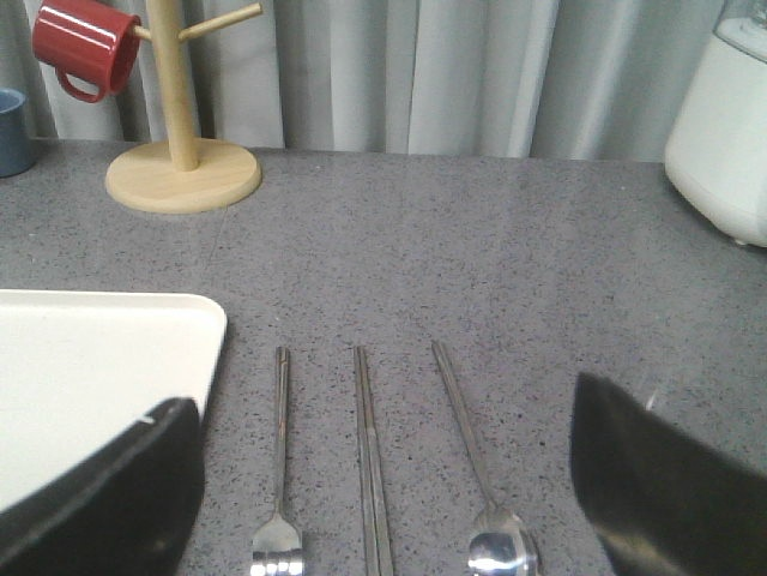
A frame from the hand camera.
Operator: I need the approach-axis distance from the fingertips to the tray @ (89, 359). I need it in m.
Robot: 0.249 m
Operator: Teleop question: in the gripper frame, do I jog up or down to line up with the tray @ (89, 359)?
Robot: down
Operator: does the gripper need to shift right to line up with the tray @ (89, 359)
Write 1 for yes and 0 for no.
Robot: 0
